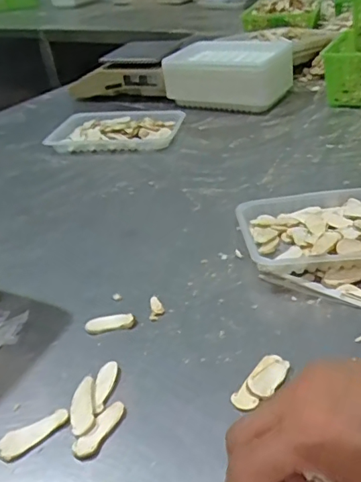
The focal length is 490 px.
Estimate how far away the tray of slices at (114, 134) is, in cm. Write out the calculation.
Edge pixels: (51, 132), (178, 129)
Physical span ≈ 24.2 cm
Span in pixels = √((178 - 51)² + (132 - 129)²) = 127 px
Distance from the camera = focal length · physical span / span in pixels = 490 · 24.2 / 127 = 93.4 cm
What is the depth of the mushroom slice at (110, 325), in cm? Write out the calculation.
Edge pixels: (84, 328), (135, 319)
Physical span ≈ 4.9 cm
Span in pixels = √((135 - 84)² + (328 - 319)²) = 52 px
Distance from the camera = focal length · physical span / span in pixels = 490 · 4.9 / 52 = 46.2 cm
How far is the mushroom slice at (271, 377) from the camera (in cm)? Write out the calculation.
Edge pixels: (282, 358), (253, 394)
Physical span ≈ 3.8 cm
Span in pixels = √((282 - 253)² + (394 - 358)²) = 46 px
Distance from the camera = focal length · physical span / span in pixels = 490 · 3.8 / 46 = 40.5 cm
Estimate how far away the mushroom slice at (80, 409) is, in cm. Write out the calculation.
Edge pixels: (81, 380), (82, 435)
Physical span ≈ 4.3 cm
Span in pixels = √((82 - 81)² + (435 - 380)²) = 55 px
Distance from the camera = focal length · physical span / span in pixels = 490 · 4.3 / 55 = 38.3 cm
